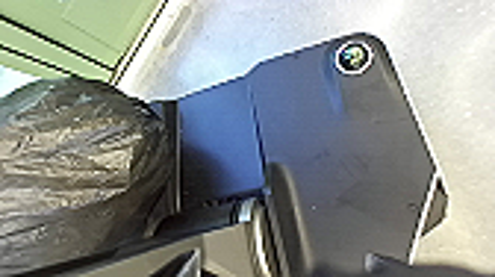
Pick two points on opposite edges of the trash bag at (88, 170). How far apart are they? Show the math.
True size ≈ 22.2 cm
Edge pixels: (88, 81), (88, 251)
Size in the image = 251 - 81 = 170 px
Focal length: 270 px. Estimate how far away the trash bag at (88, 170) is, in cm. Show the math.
Depth = focal length × true size / size in the image = 270 × 22.2 / 170 = 35.3 cm
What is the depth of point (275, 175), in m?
0.43
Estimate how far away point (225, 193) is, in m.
0.47
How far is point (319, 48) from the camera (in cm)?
45.6
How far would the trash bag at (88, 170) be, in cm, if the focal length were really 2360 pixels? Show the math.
Depth = focal length × true size / size in the image = 2360 × 22.2 / 170 = 308.2 cm
